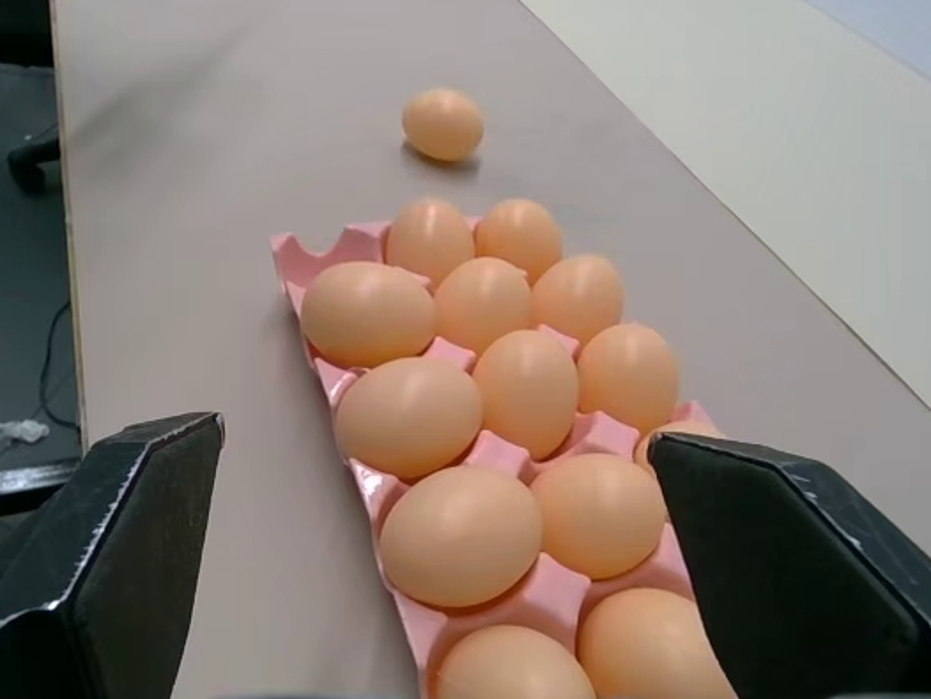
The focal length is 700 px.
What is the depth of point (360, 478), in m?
0.218
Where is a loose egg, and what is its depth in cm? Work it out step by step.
Pixel: (441, 124)
Edges: (402, 126), (484, 126)
Size in pixels = 484 - 402 = 82 px
True size ≈ 4.7 cm
Distance = focal length * true size / size in pixels = 700 * 4.7 / 82 = 40.1 cm
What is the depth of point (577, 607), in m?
0.203
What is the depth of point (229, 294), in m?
0.315
